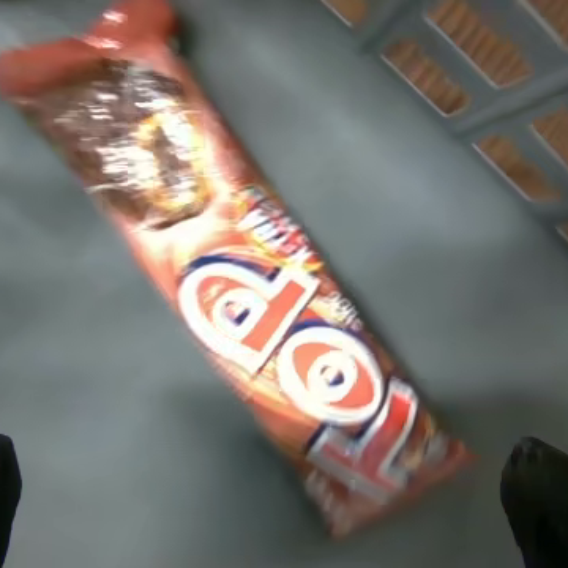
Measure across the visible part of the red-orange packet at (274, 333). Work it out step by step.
Physical size: about 16.3 cm
Opposite edges: (77, 38), (392, 508)
Size in pixels = sqrt((392 - 77)^2 + (508 - 38)^2) = 566 px
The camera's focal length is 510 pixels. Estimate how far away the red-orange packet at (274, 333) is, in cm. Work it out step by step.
Distance = focal length * physical size / size in pixels = 510 * 16.3 / 566 = 14.7 cm
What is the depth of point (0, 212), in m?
0.15
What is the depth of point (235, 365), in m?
0.15
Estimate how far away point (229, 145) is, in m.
0.14
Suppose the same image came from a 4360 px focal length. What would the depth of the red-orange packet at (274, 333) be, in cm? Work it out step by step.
Distance = focal length * physical size / size in pixels = 4360 * 16.3 / 566 = 125.6 cm
